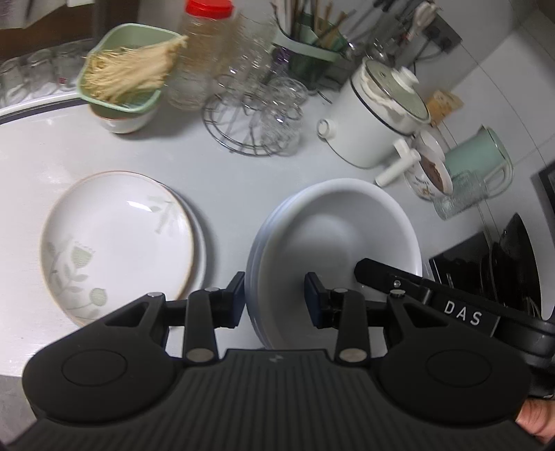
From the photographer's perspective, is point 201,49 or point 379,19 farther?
point 379,19

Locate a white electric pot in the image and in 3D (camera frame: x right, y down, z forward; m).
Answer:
(378, 121), at (0.181, -0.174, 0.421)

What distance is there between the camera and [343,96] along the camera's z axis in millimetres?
463

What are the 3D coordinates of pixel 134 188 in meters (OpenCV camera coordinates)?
(-0.176, -0.037, 0.283)

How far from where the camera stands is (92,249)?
249 millimetres

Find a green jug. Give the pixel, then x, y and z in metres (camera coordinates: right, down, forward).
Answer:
(482,160), at (0.598, -0.171, 0.570)

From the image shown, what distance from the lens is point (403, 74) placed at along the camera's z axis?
0.39m

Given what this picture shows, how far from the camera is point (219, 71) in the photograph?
38.8 centimetres

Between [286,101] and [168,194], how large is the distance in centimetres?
20.9

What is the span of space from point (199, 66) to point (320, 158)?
0.942 feet

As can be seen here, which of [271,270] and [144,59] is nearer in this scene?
[271,270]

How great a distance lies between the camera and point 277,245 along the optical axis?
0.404 ft

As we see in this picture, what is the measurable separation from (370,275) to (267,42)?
436mm

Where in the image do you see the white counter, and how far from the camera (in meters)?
[236, 180], 0.400 meters

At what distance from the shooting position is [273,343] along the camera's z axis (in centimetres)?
12.1

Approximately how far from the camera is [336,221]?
17.4 centimetres

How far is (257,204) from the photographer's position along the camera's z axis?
399 millimetres

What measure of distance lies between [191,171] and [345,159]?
317 millimetres

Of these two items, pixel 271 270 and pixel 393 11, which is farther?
pixel 393 11

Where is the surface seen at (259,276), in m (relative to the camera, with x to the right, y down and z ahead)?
(-0.009, 0.027, 0.118)
